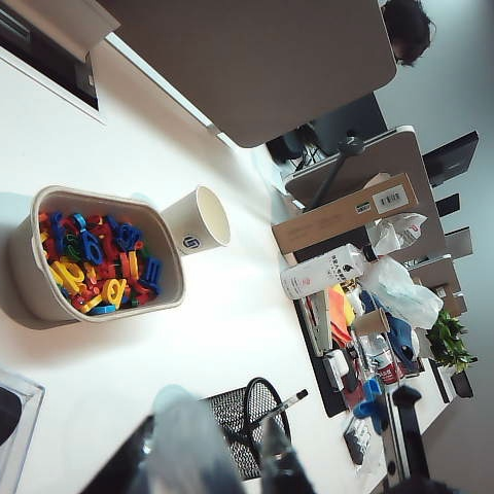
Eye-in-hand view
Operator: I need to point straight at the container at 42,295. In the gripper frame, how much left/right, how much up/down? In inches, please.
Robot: Go 5.7 in left and 4.5 in down.
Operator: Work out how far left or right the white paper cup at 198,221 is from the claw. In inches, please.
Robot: Estimate: 2.2 in left.
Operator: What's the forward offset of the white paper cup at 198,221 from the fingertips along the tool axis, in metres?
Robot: Roughly 0.386 m ahead of the tips.
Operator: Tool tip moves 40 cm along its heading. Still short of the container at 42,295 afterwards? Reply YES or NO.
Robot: NO
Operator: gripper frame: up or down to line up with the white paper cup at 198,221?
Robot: Go down.
